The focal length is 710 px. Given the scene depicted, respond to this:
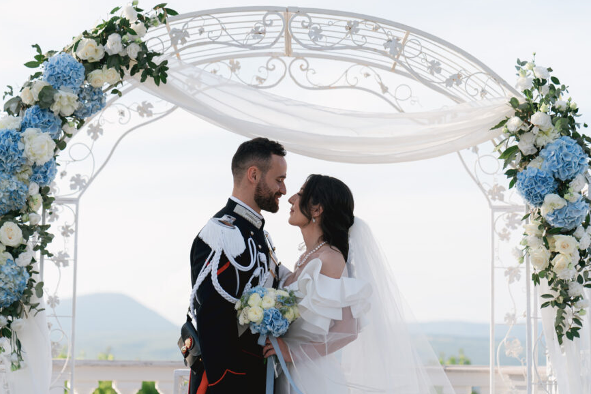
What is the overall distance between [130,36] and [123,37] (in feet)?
0.13

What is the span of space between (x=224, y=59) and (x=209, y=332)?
6.48ft

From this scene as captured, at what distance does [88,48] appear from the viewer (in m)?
3.76

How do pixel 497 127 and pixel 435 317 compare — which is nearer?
pixel 497 127

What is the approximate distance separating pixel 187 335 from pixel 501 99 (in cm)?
234

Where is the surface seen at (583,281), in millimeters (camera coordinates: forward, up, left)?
(4084, -479, -1622)

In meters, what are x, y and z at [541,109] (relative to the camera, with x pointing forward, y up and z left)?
(4.16, 0.50, -1.42)

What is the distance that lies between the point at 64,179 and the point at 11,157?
0.92m

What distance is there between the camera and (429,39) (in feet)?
14.5

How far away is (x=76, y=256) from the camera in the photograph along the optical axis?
14.7ft

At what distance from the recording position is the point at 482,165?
4881 mm

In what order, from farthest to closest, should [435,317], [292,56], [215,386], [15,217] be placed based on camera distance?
[435,317]
[292,56]
[15,217]
[215,386]

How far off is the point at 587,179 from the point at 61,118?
119 inches

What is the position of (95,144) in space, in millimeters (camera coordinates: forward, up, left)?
(4564, 336, 1290)

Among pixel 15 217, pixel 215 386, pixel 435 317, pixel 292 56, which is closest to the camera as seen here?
pixel 215 386

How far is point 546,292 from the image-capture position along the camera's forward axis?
4209 millimetres

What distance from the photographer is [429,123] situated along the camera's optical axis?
167 inches

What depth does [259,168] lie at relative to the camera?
337 centimetres

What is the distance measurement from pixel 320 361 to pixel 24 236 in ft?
5.43

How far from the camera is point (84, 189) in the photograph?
4.49 meters

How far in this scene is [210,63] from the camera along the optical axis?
445 centimetres

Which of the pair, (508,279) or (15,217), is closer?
(15,217)
